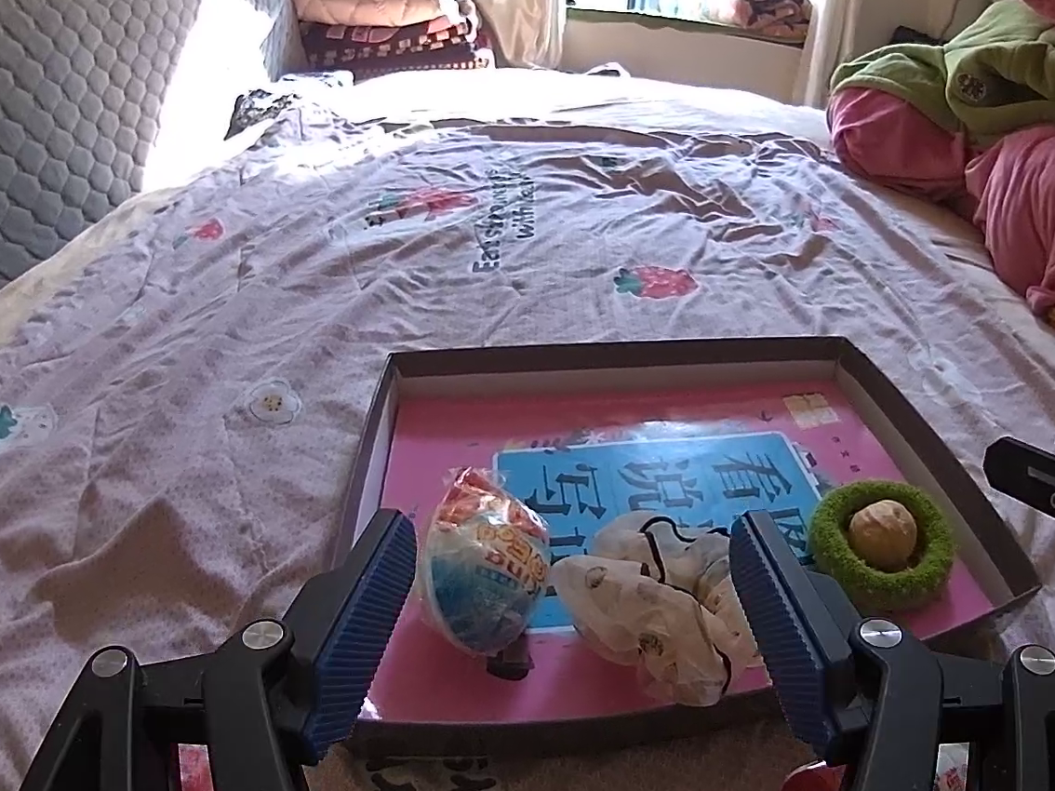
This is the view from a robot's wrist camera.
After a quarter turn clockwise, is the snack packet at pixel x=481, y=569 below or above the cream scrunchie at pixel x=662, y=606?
Above
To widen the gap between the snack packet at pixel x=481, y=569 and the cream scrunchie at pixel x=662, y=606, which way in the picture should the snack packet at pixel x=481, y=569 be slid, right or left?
Left
